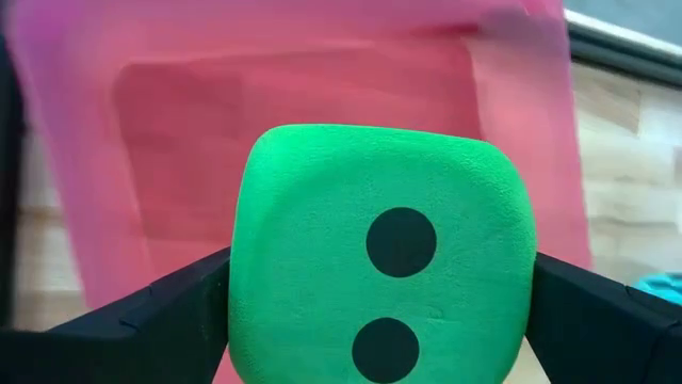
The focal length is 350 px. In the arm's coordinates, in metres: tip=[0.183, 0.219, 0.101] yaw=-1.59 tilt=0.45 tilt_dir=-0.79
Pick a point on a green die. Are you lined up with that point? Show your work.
Green die: at (380, 283)
Going straight down, the gripper lands at: (375, 255)
Gap right in the picture ≈ -0.011 m
Gap up in the picture ≈ 0.001 m
Picture right, in the arm's axes = (cos(yaw), sin(yaw)) = (cos(-1.59), sin(-1.59)) = (-0.019, -1.000)
Picture up, in the arm's axes = (-sin(yaw), cos(yaw)) = (1.000, -0.019)
Move = gap right * picture right + gap up * picture up = -0.011 * (-0.019, -1.000) + 0.001 * (1.000, -0.019) = (0.001, 0.011) m
New position = tip + move = (0.183, 0.219) + (0.001, 0.011) = (0.184, 0.230) m
Length of the move = sqrt(0.001^2 + 0.011^2) = 0.011 m
Lined up (within 0.02 m)? 0.011 < 0.02, so yes
